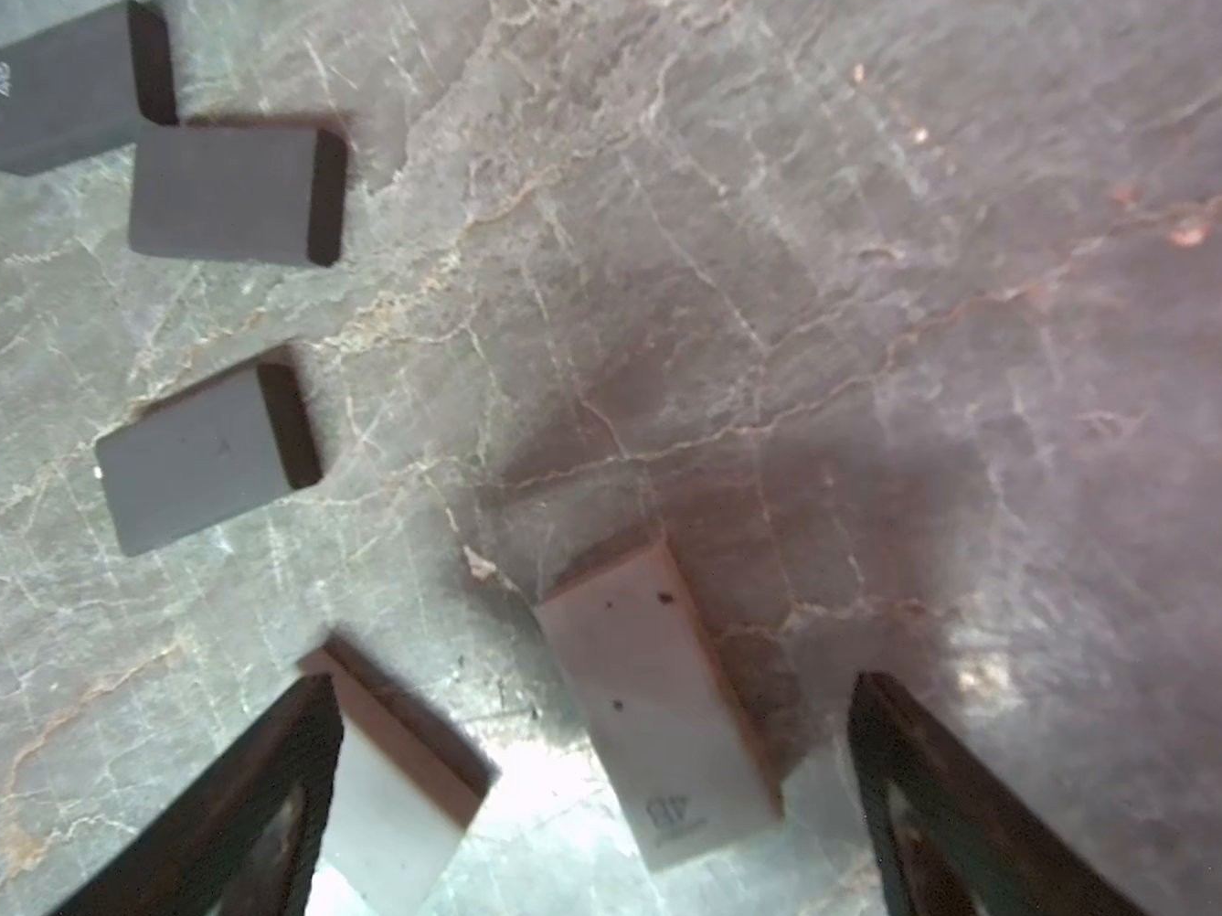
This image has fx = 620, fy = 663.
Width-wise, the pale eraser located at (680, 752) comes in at 25 mm.
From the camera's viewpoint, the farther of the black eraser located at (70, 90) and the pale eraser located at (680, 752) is the black eraser.
